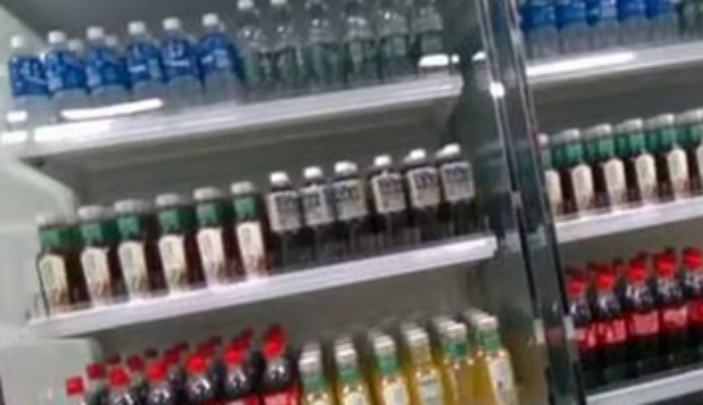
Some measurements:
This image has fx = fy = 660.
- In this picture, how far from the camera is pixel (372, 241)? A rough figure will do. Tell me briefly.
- It's 1.3 m away.
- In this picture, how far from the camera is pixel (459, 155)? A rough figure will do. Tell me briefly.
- It's 1.4 m away.
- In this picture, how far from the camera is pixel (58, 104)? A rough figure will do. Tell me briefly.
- It's 1.4 m away.
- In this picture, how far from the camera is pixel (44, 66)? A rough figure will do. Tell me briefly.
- It's 1.4 m away.
